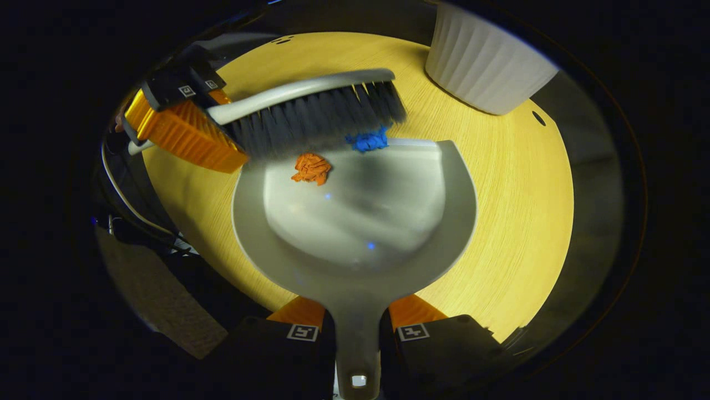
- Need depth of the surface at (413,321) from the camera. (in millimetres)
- Depth: 73 millimetres.
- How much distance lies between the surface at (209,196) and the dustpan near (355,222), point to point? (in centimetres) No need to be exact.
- The distance is about 20 centimetres.
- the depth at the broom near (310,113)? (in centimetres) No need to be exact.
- The broom near (310,113) sits about 10 centimetres away.
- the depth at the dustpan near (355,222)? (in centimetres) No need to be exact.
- Roughly 16 centimetres.
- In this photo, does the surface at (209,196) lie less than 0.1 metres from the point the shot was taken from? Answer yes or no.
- No
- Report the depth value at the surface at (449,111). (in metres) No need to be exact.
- About 0.19 metres.
